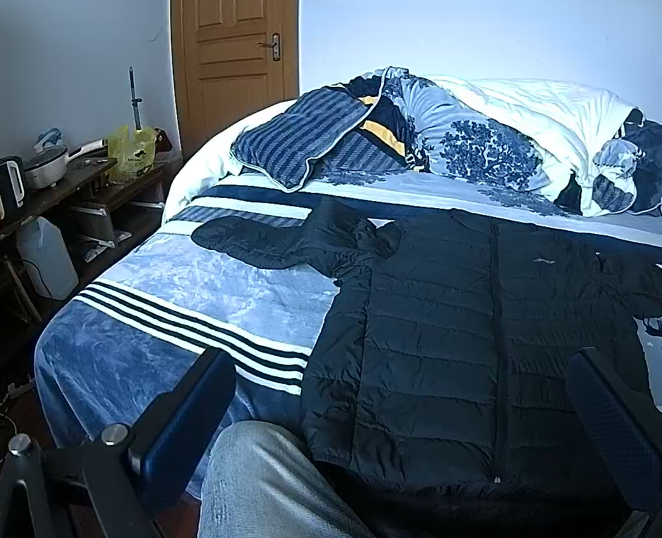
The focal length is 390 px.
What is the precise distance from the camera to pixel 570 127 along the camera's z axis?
1024 millimetres

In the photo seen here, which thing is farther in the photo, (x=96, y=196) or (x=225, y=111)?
(x=225, y=111)

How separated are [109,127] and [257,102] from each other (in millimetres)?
991

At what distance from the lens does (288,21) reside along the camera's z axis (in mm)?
2023

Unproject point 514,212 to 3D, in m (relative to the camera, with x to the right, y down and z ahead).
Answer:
(0.495, -0.151, 0.969)

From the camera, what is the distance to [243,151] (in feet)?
4.086

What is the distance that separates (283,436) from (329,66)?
7.194 ft

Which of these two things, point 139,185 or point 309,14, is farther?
point 309,14

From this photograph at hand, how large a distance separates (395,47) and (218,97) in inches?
48.80

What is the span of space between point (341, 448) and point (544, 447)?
0.798 feet

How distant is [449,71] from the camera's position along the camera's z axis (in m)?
1.939

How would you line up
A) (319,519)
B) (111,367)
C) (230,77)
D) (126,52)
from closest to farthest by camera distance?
(319,519) < (111,367) < (126,52) < (230,77)

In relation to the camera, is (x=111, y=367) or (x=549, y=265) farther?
(x=549, y=265)

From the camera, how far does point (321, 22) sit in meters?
1.979

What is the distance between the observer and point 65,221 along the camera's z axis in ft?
5.184

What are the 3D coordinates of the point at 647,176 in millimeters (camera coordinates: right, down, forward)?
(959, -272, 882)

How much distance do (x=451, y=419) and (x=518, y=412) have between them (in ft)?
0.284

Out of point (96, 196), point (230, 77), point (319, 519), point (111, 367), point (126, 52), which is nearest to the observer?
point (319, 519)

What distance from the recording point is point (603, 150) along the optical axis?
0.954 meters

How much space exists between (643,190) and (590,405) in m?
1.212

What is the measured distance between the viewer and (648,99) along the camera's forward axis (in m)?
1.584

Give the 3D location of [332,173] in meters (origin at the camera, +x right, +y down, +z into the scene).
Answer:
(0.002, -0.307, 1.237)

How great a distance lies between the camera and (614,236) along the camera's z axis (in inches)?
32.71
